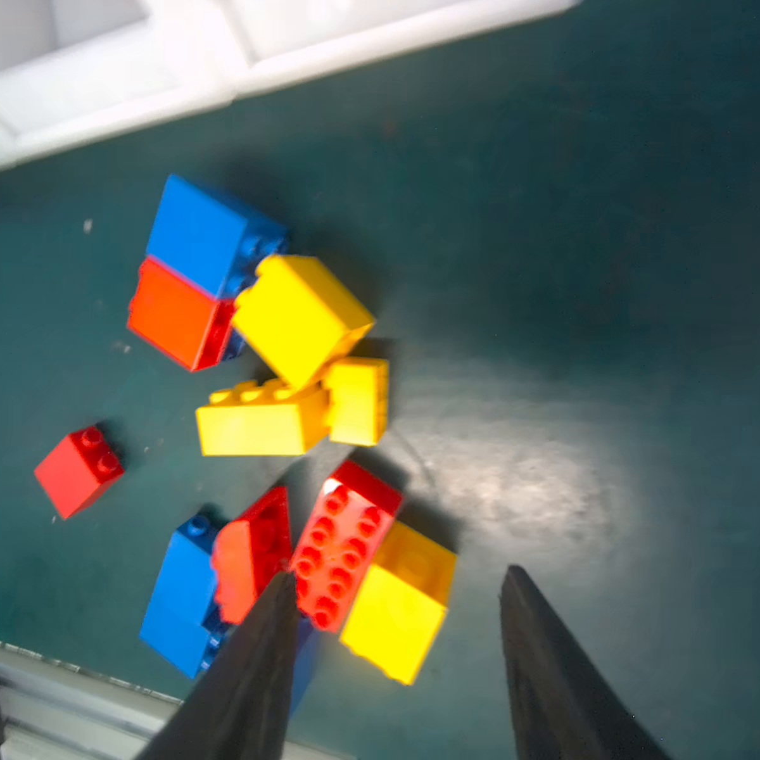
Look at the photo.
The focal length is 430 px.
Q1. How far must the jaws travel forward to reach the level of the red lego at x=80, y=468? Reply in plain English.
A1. 0.12 m or so.

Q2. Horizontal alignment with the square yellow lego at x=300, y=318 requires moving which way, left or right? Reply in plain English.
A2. I'd say left.

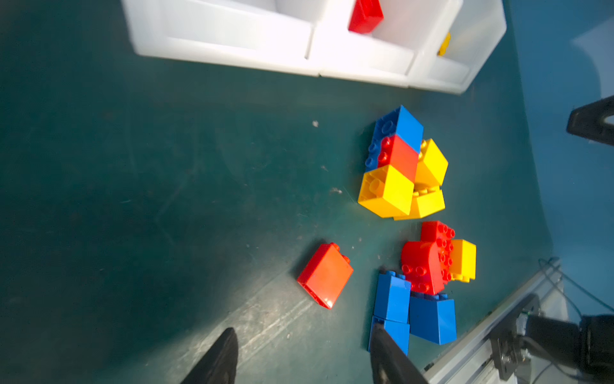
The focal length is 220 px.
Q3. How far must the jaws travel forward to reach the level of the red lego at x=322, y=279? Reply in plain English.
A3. 0.07 m or so.

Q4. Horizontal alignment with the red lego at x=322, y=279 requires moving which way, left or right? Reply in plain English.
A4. I'd say right.

